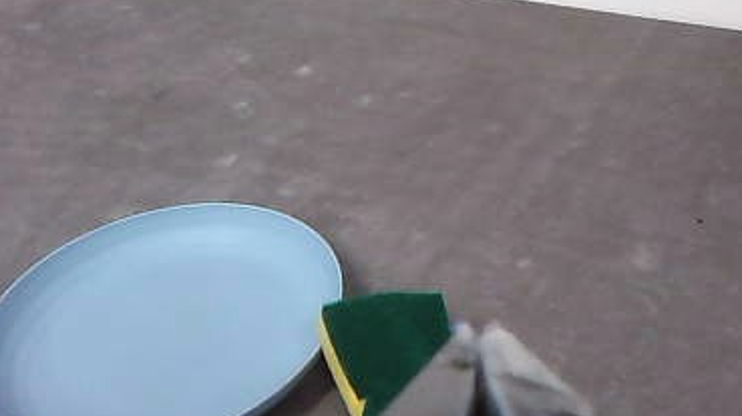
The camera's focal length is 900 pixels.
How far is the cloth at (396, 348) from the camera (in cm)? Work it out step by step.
Physical span ≈ 6.3 cm
Edges: (334, 375), (449, 327)
Span in pixels = √((449 − 334)² + (375 − 327)²) = 125 px
Depth = focal length × physical span / span in pixels = 900 × 6.3 / 125 = 45.4 cm
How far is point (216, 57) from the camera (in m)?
0.799
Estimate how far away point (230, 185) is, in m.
0.641
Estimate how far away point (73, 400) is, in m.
0.479
